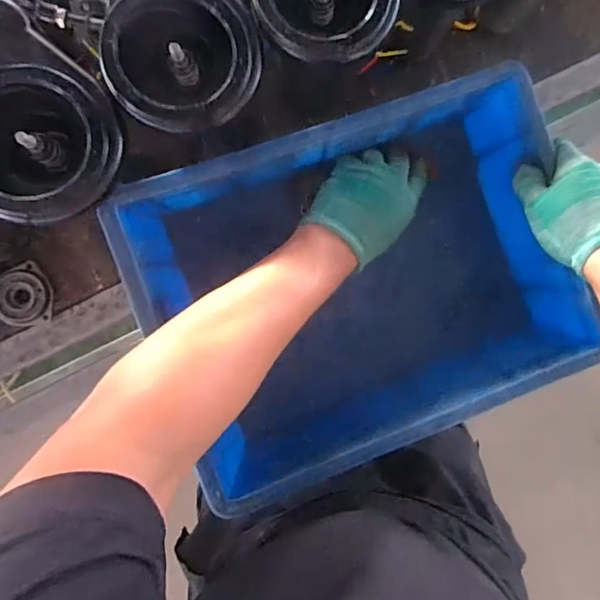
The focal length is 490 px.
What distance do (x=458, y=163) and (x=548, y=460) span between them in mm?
914

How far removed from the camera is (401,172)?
0.474m

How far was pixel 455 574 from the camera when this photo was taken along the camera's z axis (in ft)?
1.144

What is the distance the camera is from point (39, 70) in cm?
37.2

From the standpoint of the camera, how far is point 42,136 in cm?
39.3

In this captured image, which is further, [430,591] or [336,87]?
[336,87]

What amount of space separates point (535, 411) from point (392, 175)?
97.4 centimetres

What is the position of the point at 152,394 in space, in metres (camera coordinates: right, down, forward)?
(-0.079, 0.051, 0.292)

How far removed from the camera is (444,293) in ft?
1.905

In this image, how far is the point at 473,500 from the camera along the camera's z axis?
1.959ft

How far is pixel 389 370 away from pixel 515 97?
33.3 centimetres

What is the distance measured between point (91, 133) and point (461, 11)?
435 mm

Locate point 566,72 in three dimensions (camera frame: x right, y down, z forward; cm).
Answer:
(33.6, -28.6, 55.1)

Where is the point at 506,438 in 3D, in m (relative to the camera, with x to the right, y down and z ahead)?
(0.542, 0.349, 1.222)

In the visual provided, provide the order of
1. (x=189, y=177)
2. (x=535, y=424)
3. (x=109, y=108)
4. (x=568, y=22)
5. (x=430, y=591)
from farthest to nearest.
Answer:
(x=535, y=424) > (x=568, y=22) > (x=189, y=177) > (x=109, y=108) > (x=430, y=591)

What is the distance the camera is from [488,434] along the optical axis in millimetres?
1245

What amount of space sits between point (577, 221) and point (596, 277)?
0.167 feet

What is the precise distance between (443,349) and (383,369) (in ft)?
0.251

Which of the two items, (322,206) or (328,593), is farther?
(322,206)

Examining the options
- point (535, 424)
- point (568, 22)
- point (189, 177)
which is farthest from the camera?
point (535, 424)

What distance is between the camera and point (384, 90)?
0.564 meters

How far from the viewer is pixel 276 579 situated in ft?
1.227

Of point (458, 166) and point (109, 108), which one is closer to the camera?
point (109, 108)
